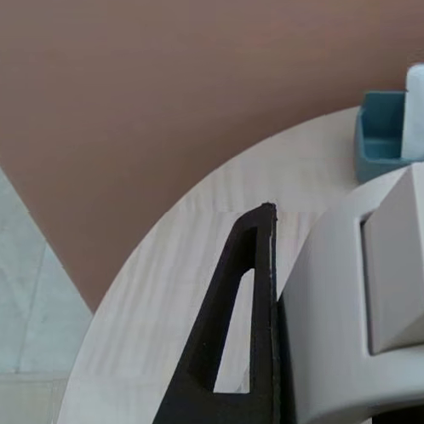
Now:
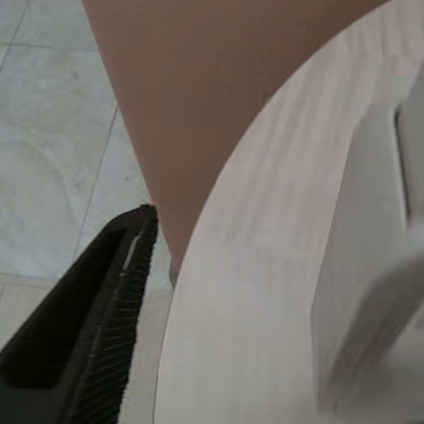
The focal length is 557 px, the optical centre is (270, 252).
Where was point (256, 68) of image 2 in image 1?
[148, 196]
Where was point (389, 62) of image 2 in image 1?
[217, 218]
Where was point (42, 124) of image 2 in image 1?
out of view
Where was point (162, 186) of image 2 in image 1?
[89, 286]
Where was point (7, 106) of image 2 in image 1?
out of view
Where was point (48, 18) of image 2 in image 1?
out of view
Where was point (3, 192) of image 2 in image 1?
out of view
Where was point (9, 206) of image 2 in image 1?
out of view
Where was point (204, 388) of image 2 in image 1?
out of view
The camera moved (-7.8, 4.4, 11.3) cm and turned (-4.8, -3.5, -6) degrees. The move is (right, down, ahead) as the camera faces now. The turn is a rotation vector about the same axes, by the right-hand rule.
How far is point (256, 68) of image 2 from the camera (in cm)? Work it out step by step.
Match in image 1: (148, 196)
Lens distortion: small
With the camera's turn undone = (148, 196) rotated by (4.8, 3.5, 6) degrees = (191, 139)
Disparity in y = 139 - 68 = 71 px
Pixels from centre = 139 - 252 = -113 px
Depth = (focal length × move down - pixels from centre × move ahead) / disparity = (557 × 4.4 - (-113) × 11.3) / 71 = (2450.8 - (-1276.9)) / 71 = 3727.7 / 71 = 52.5 cm
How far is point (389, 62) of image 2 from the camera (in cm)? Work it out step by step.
Match in image 1: (217, 218)
Lens distortion: small
With the camera's turn undone = (217, 218) rotated by (4.8, 3.5, 6) degrees = (257, 167)
Disparity in x = 257 - 389 = -132 px
Pixels from centre = 257 - 270 = -13 px
Depth = (focal length × move right - pixels from centre × move ahead) / disparity = (557 × (-7.8) - (-13) × 11.3) / (-132) = (-4344.6 - (-146.9)) / (-132) = -4197.7 / (-132) = 31.8 cm
